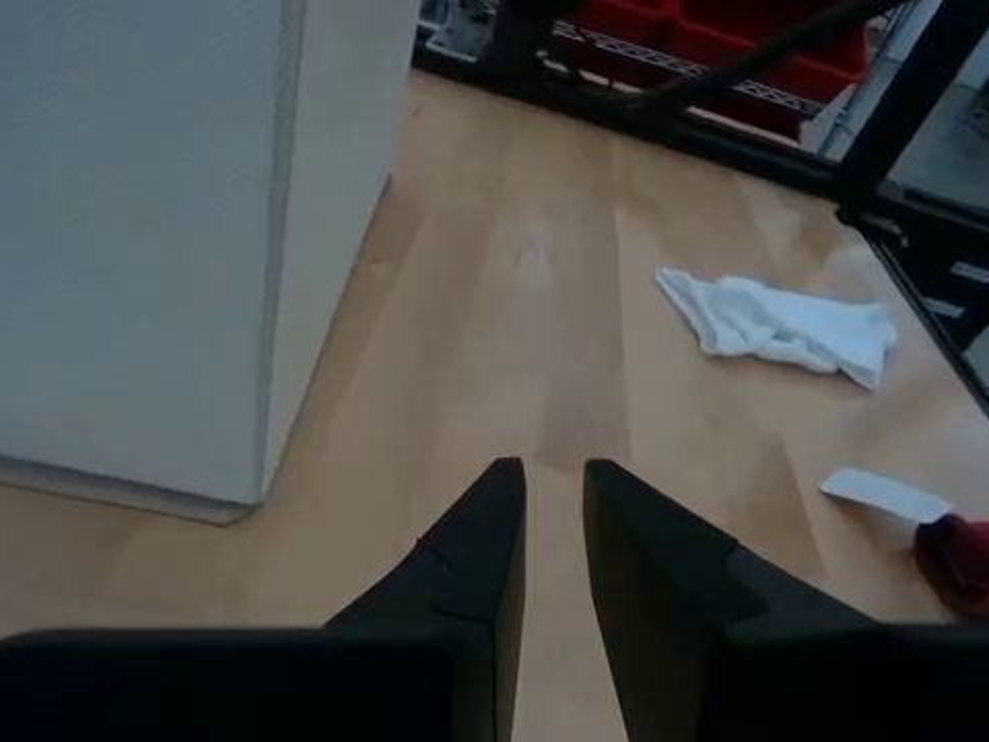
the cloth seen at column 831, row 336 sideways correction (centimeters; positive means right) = 20.2
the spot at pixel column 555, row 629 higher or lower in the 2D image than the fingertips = lower
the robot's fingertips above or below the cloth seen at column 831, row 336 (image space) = below
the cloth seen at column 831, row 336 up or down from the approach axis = down
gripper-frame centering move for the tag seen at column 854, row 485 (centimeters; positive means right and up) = [16.1, -10.2]
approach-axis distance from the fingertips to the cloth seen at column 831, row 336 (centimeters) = 30.9
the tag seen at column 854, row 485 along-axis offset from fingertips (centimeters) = 18.6
